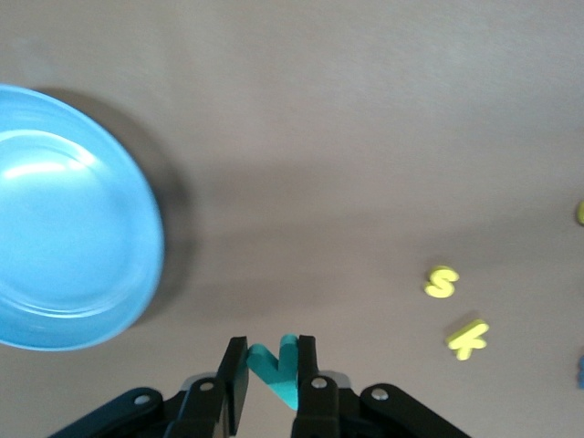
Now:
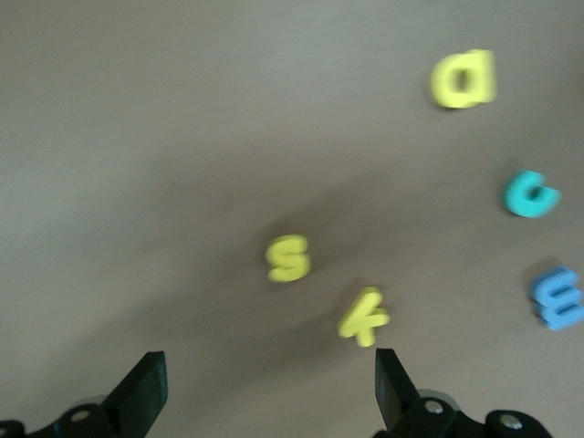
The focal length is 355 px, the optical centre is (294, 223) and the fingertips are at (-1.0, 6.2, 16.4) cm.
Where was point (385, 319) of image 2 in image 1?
[485, 345]
